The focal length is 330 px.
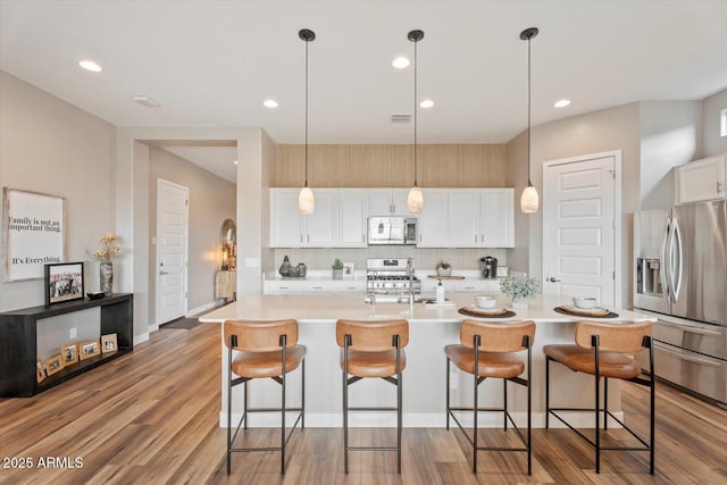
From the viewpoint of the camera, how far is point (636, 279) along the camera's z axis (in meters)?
3.49

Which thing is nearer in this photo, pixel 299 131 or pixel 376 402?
pixel 376 402

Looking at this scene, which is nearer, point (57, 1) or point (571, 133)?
point (57, 1)

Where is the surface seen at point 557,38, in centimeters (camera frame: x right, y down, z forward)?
(149, -157, 253)

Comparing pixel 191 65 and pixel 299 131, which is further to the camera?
pixel 299 131

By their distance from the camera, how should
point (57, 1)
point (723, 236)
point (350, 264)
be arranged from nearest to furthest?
1. point (57, 1)
2. point (723, 236)
3. point (350, 264)

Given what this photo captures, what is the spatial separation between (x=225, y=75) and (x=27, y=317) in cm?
286

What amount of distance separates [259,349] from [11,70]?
3608mm

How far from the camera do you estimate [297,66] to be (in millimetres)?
2941

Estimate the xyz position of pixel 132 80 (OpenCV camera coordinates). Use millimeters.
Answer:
(-2240, -1574, 3182)

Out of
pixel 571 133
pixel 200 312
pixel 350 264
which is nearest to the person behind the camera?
pixel 571 133

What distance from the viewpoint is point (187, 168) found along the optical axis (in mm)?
6082

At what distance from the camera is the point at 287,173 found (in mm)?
5219

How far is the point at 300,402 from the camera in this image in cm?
257

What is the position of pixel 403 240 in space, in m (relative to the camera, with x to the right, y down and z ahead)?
(0.59, -0.03, 4.84)

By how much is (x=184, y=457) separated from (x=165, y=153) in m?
4.79

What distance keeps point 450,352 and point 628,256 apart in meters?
2.81

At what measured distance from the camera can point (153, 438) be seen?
2389 millimetres

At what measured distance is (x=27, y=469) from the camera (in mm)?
2062

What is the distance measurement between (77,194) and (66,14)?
230cm

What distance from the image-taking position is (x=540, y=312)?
2.39 m

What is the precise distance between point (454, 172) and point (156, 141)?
171 inches

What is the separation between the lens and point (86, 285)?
4.04 meters
